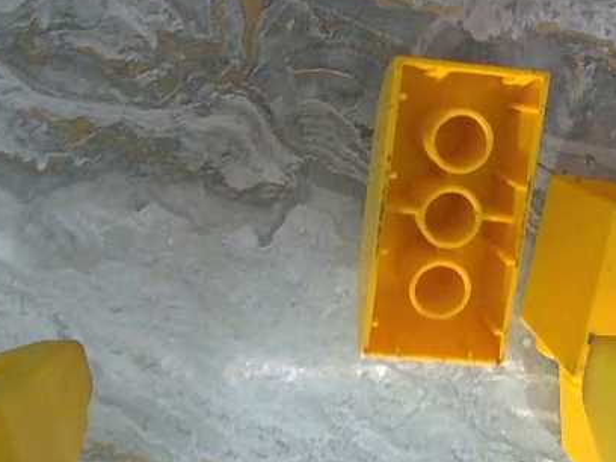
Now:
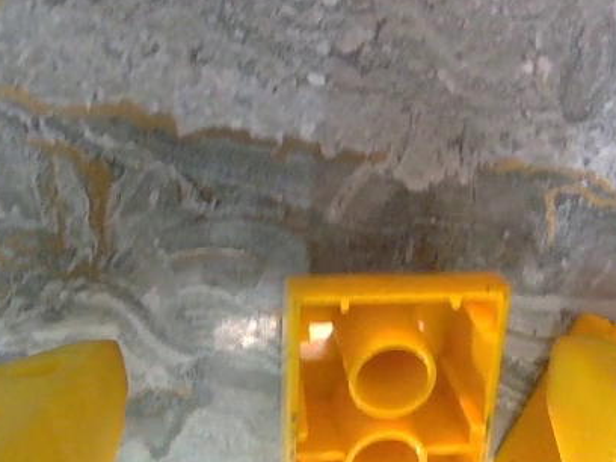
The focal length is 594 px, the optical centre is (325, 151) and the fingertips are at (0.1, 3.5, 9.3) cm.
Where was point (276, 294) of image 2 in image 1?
[369, 112]
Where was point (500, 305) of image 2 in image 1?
[542, 89]
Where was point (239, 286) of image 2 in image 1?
[342, 103]
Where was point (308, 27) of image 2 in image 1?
out of view
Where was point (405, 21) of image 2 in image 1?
out of view
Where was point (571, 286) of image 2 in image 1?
[594, 135]
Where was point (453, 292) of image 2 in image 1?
[507, 73]
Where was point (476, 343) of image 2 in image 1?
[521, 127]
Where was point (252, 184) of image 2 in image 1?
[361, 22]
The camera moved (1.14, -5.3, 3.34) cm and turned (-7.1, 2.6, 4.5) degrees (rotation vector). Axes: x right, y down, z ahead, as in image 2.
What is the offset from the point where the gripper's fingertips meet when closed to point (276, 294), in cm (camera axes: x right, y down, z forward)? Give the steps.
Same point in image 1: (369, 112)
Lens distortion: small
Without the rotation = (369, 112) rotated by (7.1, -2.6, -4.5) degrees = (336, 35)
Parallax in y = 35 - 294 = -259 px
Pixels from centre = 35 - 151 = -116 px
Depth = (focal length * move down - pixels from centre * move ahead) / parallax = (594 * (-5.3) - (-116) * 3.34) / (-259) = (-3148.2 - (-387.44)) / (-259) = -2760.76 / (-259) = 10.7 cm
Right of the camera = (x - centre x) * depth / focal length = (276 - 325) * 10.7 / 594 = -0.9 cm
Down from the camera = (y - centre y) * depth / focal length = (294 - 151) * 10.7 / 594 = 2.6 cm
Offset = (right, down, depth) - fingertips = (-0.9, 2.6, 10.7) - (0.1, 3.5, 9.3) = (-1.0, -0.9, 1.4) cm
Between the fingers? no
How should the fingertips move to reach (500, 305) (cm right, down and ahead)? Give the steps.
Same point in image 1: (542, 89)
Lens distortion: small
Without the rotation = (542, 89) rotated by (7.1, -2.6, -4.5) degrees = (508, -1)
Parallax in y = -1 - 305 = -306 px
Pixels from centre = -1 - 151 = -152 px
Depth = (focal length * move down - pixels from centre * move ahead) / parallax = (594 * (-5.3) - (-152) * 3.34) / (-306) = (-3148.2 - (-507.68)) / (-306) = -2640.52 / (-306) = 8.6 cm
Right of the camera = (x - centre x) * depth / focal length = (500 - 325) * 8.6 / 594 = 2.5 cm
Down from the camera = (y - centre y) * depth / focal length = (305 - 151) * 8.6 / 594 = 2.2 cm
Offset = (right, down, depth) - fingertips = (2.5, 2.2, 8.6) - (0.1, 3.5, 9.3) = (2.4, -1.3, -0.7) cm
Between the fingers? maybe
